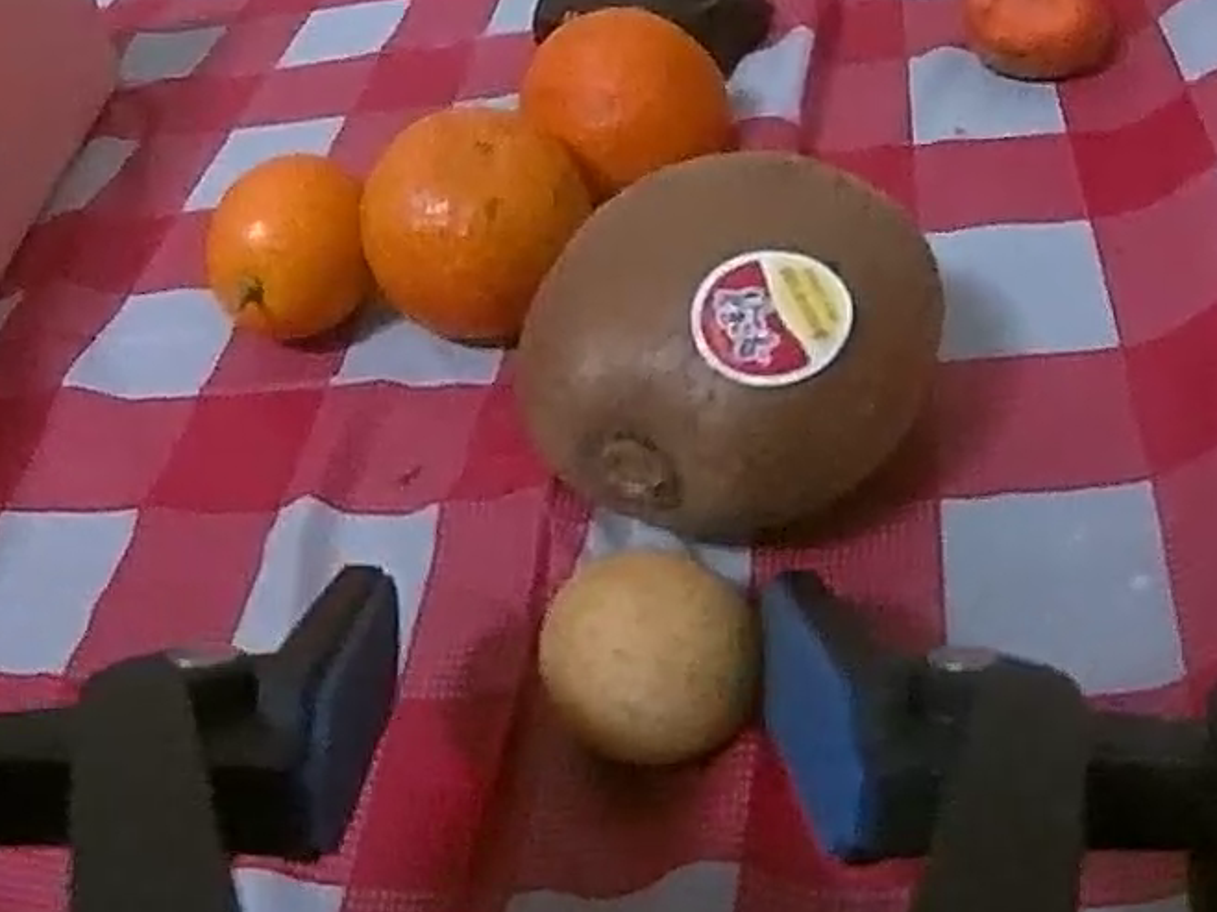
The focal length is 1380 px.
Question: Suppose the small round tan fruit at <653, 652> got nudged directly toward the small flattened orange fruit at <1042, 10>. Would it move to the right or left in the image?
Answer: right

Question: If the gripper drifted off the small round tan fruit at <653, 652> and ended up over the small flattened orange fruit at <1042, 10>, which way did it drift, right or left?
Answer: right

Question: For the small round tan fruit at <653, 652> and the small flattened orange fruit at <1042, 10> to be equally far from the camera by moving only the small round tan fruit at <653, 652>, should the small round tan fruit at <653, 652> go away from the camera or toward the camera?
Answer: away from the camera

